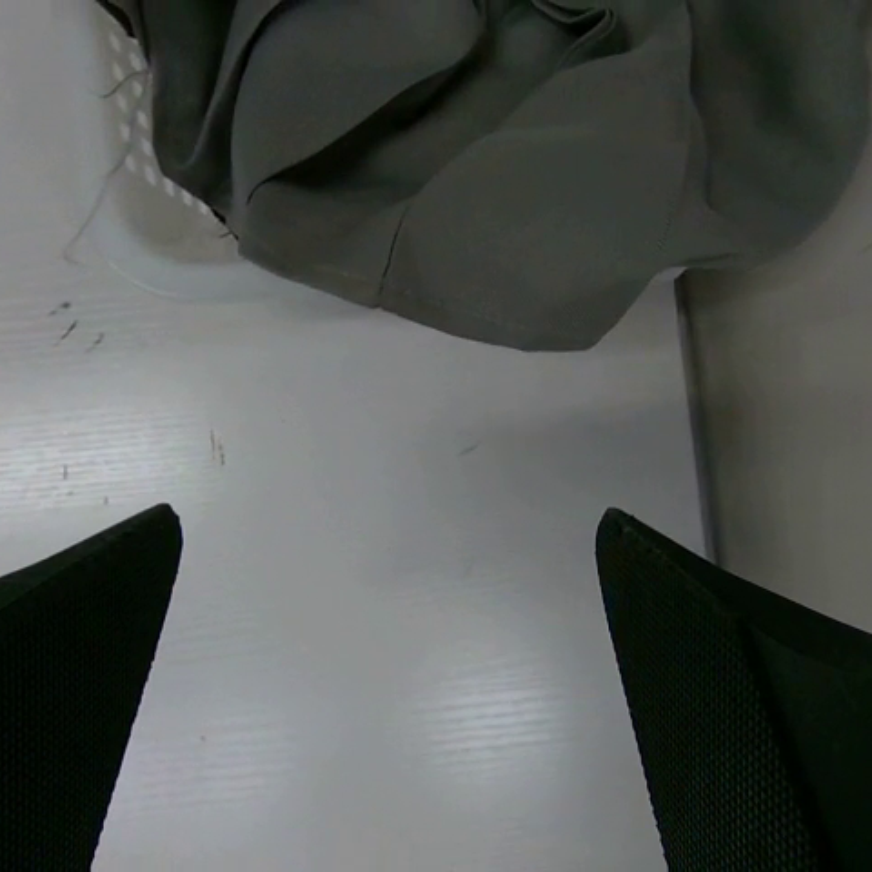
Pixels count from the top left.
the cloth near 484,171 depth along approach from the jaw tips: 4.0 in
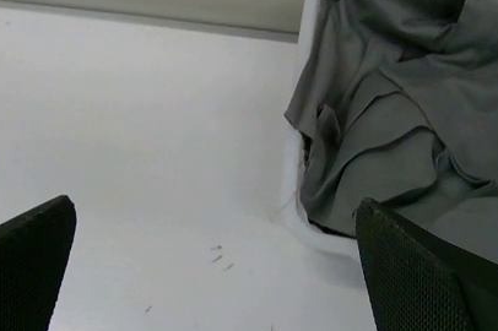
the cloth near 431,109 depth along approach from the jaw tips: 10.4 in
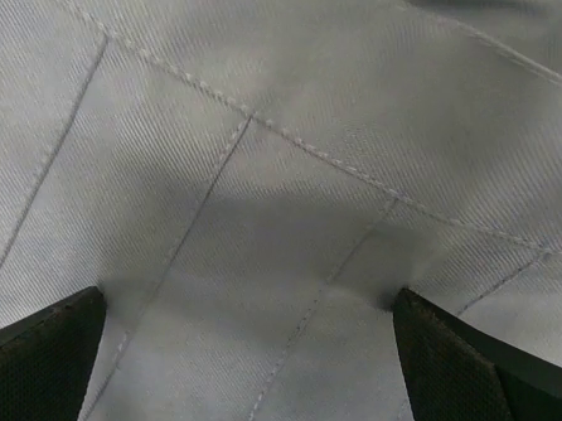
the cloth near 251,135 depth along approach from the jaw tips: 1.0 in
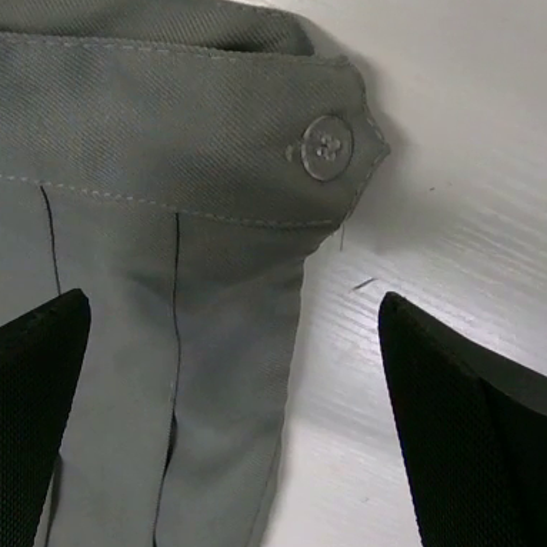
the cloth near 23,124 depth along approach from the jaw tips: 1.1 in
